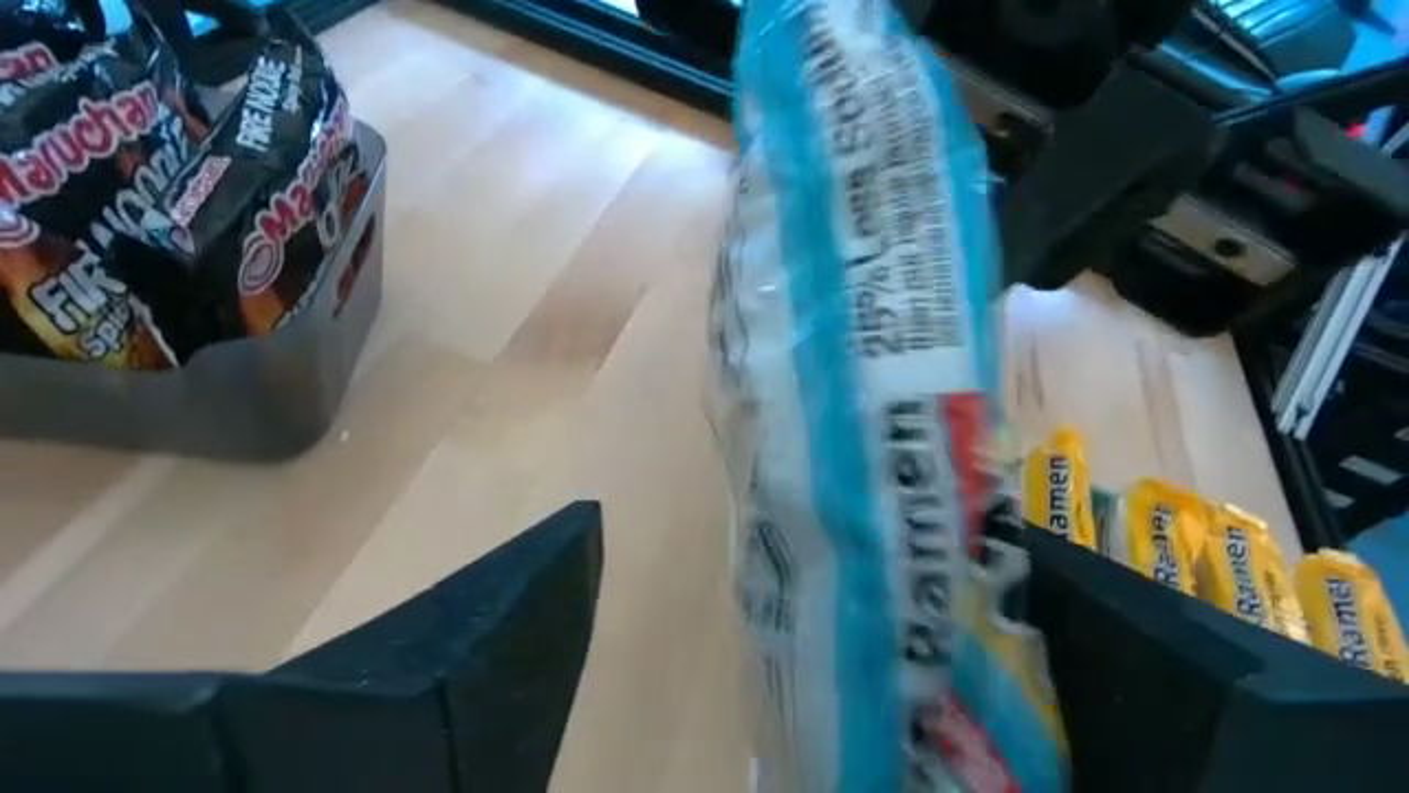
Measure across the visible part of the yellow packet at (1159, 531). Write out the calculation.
True size: about 2.8 cm
Edge pixels: (1119, 516), (1197, 546)
Size in pixels = sqrt((1197 - 1119)^2 + (546 - 516)^2) = 84 px
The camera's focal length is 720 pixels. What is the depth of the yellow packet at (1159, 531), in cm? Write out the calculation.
Depth = focal length * true size / size in pixels = 720 * 2.8 / 84 = 24.0 cm
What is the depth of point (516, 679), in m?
0.073
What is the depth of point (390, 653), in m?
0.061
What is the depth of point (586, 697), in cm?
26.6
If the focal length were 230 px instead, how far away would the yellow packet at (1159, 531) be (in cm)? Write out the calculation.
Depth = focal length * true size / size in pixels = 230 * 2.8 / 84 = 7.7 cm
